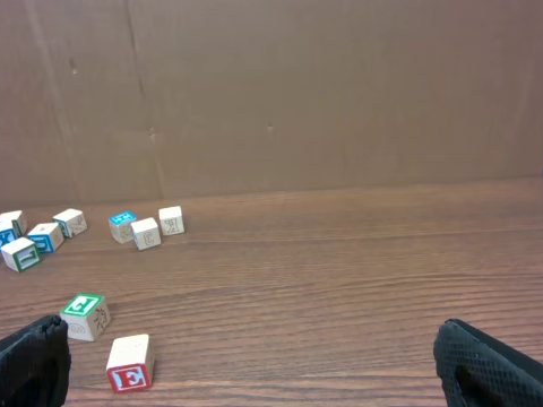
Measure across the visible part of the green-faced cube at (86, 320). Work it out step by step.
True size ≈ 4.7 cm
Edges: (78, 294), (93, 340)
Size in pixels = √((93 - 78)² + (340 - 294)²) = 48 px
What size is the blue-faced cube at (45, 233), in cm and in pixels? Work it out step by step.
True size ≈ 4.0 cm
Edges: (38, 225), (57, 248)
Size in pixels = √((57 - 38)² + (248 - 225)²) = 30 px
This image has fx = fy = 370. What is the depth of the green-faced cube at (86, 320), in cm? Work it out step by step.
Depth = focal length × true size / size in pixels = 370 × 4.7 / 48 = 36.2 cm
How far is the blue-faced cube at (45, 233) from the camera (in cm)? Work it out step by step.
Depth = focal length × true size / size in pixels = 370 × 4.0 / 30 = 49.3 cm
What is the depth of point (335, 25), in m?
0.523
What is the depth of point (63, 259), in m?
0.483
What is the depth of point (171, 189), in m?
0.634
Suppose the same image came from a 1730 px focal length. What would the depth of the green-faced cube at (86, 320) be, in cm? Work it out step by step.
Depth = focal length × true size / size in pixels = 1730 × 4.7 / 48 = 169.4 cm
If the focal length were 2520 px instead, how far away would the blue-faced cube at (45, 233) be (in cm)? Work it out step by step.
Depth = focal length × true size / size in pixels = 2520 × 4.0 / 30 = 336.0 cm
